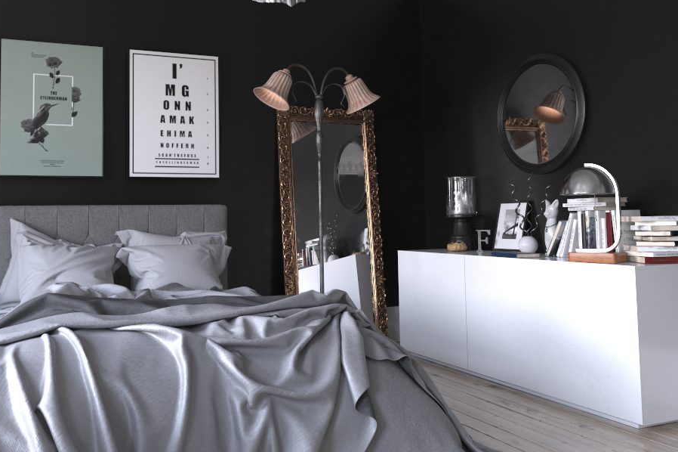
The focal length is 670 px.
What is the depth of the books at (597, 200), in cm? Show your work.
Opposite edges: (567, 200), (626, 199)
Physical size ≈ 39.2 cm
Size in the image = √((626 − 567)² + (200 − 199)²) = 59 px
Depth = focal length × physical size / size in the image = 670 × 39.2 / 59 = 445.2 cm
